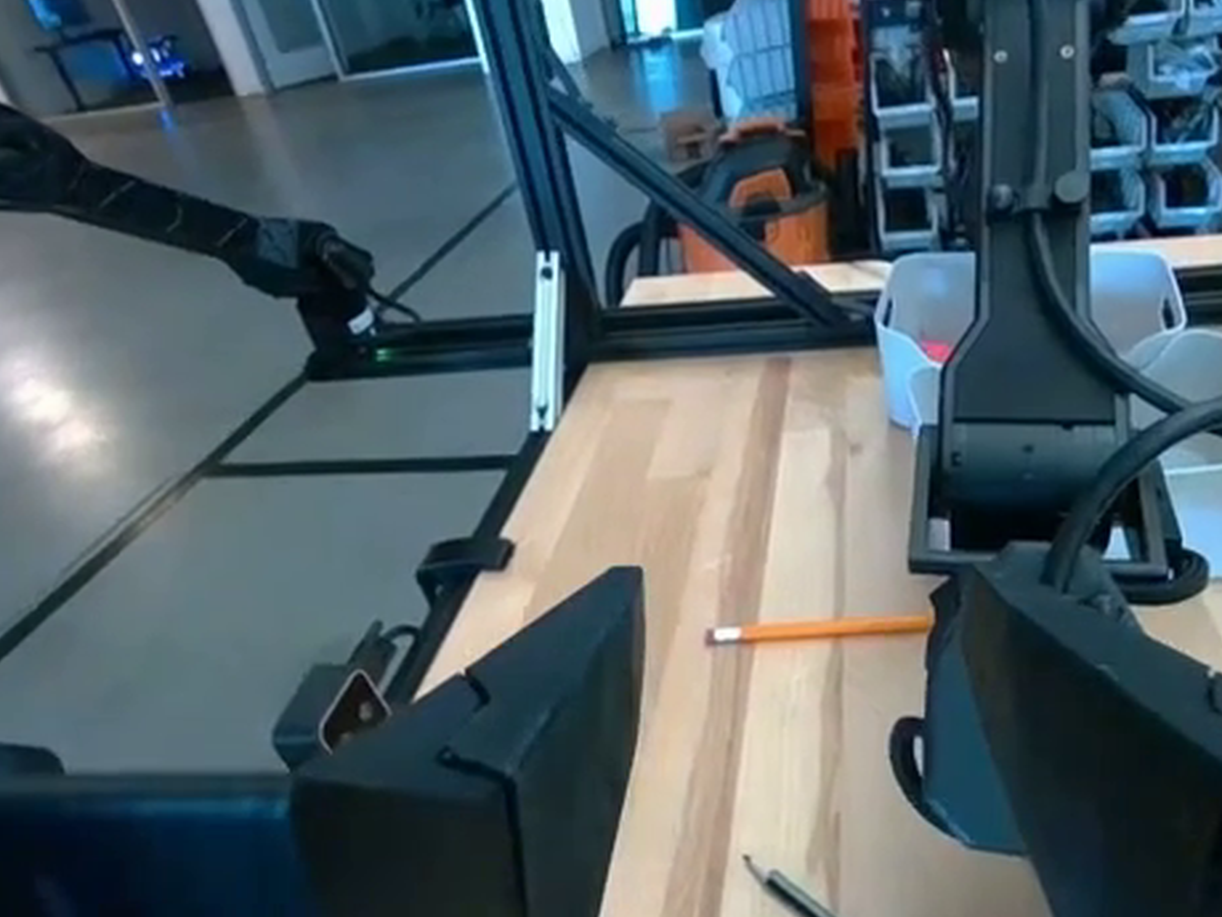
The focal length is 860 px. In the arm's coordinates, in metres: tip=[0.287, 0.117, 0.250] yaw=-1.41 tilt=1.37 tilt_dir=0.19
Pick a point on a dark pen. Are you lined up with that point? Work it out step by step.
Dark pen: pixel (777, 883)
Going straight down, the gripper lands: below the image
Gap right in the image ≈ -0.029 m
Gap up in the image ≈ 0.118 m
Image right, in the arm's axes = (cos(yaw), sin(yaw)) = (cos(-1.41), sin(-1.41)) = (0.160, -0.987)
Image up, in the arm's axes = (-sin(yaw), cos(yaw)) = (0.987, 0.160)
Move = gap right × image right + gap up × image up = -0.029 × (0.160, -0.987) + 0.118 × (0.987, 0.160) = (0.112, 0.048) m
Target = tip + move = (0.287, 0.117) + (0.112, 0.048) = (0.399, 0.165) m
Distance to move = √(0.112² + 0.048²) = 0.122 m
Lined up (within 0.02 m)? 0.122 ≥ 0.02, so no
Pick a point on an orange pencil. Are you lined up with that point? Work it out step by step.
Orange pencil: pixel (864, 623)
Going straight down, the gripper lands: below the image
Gap right in the image ≈ 0.026 m
Gap up in the image ≈ 0.258 m
Image right, in the arm's axes = (cos(yaw), sin(yaw)) = (cos(-1.41), sin(-1.41)) = (0.160, -0.987)
Image up, in the arm's axes = (-sin(yaw), cos(yaw)) = (0.987, 0.160)
Move = gap right × image right + gap up × image up = 0.026 × (0.160, -0.987) + 0.258 × (0.987, 0.160) = (0.259, 0.016) m
Target = tip + move = (0.287, 0.117) + (0.259, 0.016) = (0.546, 0.133) m
Distance to move = √(0.259² + 0.016²) = 0.259 m
Lined up (within 0.02 m)? 0.259 ≥ 0.02, so no
